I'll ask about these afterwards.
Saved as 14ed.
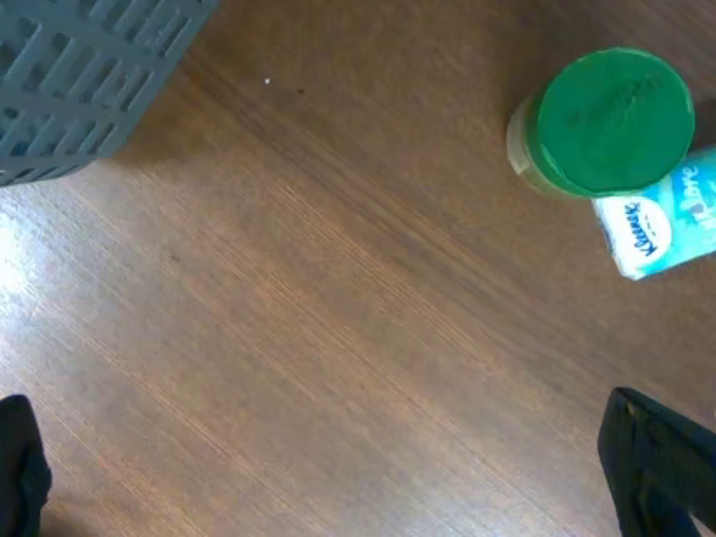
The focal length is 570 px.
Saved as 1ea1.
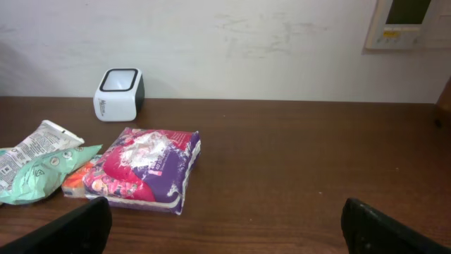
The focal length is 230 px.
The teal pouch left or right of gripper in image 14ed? right
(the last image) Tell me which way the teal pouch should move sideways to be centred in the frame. right
